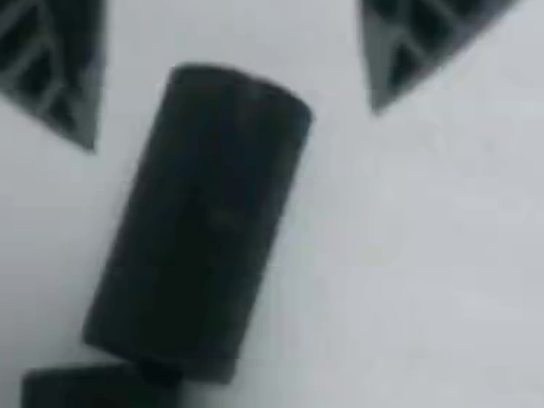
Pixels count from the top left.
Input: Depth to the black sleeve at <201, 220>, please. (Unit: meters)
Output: 0.136 m
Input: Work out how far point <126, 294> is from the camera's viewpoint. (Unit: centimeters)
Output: 13.7 cm
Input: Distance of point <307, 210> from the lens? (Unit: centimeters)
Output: 17.2 cm
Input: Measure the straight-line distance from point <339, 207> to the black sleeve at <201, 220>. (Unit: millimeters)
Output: 48 mm
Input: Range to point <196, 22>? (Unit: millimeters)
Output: 170 mm
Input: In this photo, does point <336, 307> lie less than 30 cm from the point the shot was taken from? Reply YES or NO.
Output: YES
